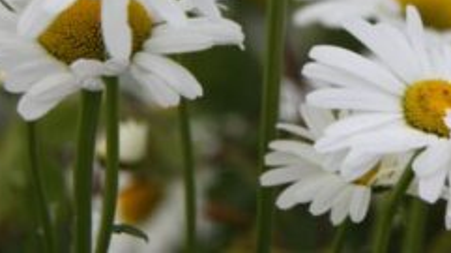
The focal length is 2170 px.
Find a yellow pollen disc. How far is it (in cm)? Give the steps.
Pixel: (90, 32)
Edge pixels: (38, 42), (150, 21)
Span in pixels = √((150 - 38)² + (42 - 21)²) = 114 px
Real span ≈ 1.9 cm
Distance from the camera = focal length × real span / span in pixels = 2170 × 1.9 / 114 = 36.2 cm
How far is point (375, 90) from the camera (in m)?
0.387
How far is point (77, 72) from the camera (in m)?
0.361
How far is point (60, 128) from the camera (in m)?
0.476
